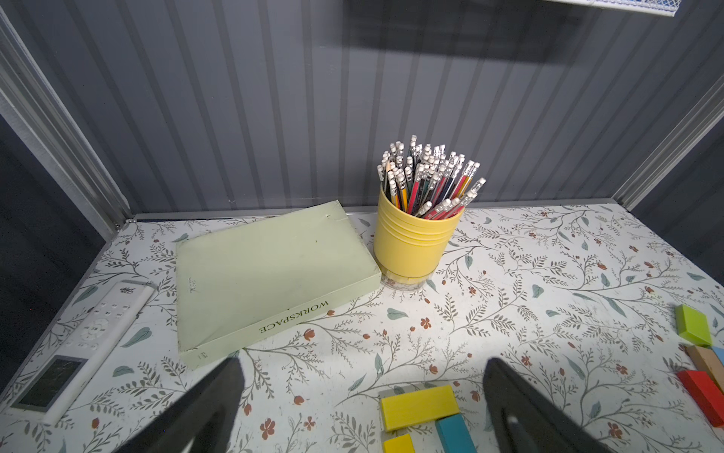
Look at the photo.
Set the gripper width for the pale green book: how wide is it?
17.6 centimetres

What is the distance between the camera and the pale green book?
37.9 centimetres

